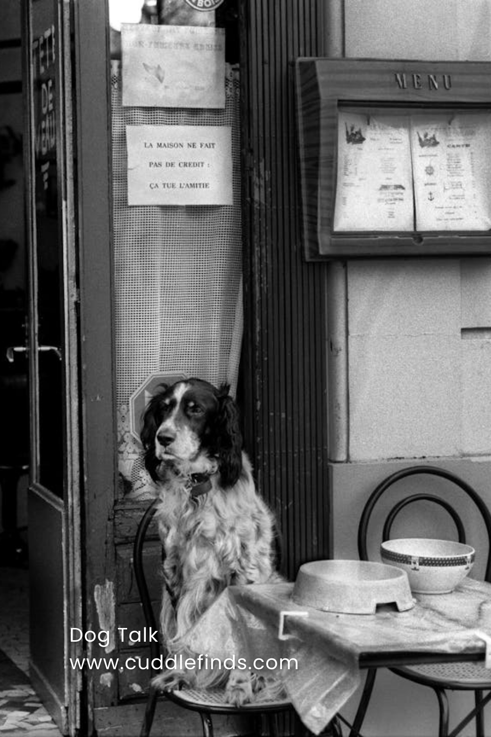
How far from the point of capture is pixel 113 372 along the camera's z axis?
435 centimetres

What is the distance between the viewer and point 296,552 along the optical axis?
4316 mm

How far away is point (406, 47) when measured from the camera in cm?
436

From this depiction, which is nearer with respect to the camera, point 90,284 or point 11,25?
point 90,284

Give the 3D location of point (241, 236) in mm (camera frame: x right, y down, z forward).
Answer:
(-17, -529, 4551)

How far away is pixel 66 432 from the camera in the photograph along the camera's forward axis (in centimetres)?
432

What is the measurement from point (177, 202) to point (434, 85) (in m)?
1.08

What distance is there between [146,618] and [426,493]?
1.21 metres

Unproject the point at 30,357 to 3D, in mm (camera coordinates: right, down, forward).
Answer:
(-947, -49, 5004)

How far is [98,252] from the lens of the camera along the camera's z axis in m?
4.31

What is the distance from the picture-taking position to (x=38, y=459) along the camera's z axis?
496 centimetres

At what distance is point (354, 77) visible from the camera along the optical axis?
13.7 feet

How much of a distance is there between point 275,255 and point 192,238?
1.42 ft

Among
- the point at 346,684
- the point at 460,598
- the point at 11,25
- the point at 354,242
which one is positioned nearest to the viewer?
the point at 346,684

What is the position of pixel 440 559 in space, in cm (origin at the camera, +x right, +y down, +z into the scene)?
(58, 57, 337)

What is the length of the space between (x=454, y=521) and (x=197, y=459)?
1.15 m

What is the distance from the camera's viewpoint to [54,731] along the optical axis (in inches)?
178

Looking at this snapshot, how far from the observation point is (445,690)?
399 centimetres

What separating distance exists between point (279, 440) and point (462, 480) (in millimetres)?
700

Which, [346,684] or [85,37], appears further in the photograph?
[85,37]

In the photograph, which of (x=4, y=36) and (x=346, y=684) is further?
(x=4, y=36)

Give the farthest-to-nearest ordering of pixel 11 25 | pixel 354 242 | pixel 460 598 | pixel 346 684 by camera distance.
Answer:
pixel 11 25
pixel 354 242
pixel 460 598
pixel 346 684

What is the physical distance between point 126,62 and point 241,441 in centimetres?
158
